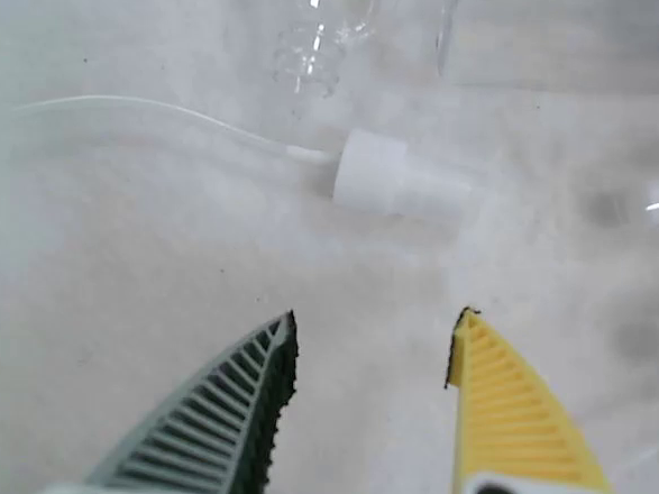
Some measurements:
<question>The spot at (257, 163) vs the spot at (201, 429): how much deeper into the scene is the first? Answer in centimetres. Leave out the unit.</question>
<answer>7.4</answer>
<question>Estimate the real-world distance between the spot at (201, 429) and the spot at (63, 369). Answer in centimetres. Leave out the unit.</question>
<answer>10.2</answer>
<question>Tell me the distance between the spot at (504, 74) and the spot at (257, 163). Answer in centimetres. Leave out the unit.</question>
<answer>8.1</answer>
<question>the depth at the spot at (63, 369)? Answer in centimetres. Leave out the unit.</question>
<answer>16.9</answer>
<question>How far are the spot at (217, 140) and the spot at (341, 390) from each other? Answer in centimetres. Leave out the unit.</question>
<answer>9.0</answer>
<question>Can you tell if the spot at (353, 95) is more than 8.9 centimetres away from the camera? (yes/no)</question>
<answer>Yes</answer>
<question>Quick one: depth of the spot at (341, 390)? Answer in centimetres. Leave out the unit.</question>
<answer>15.3</answer>
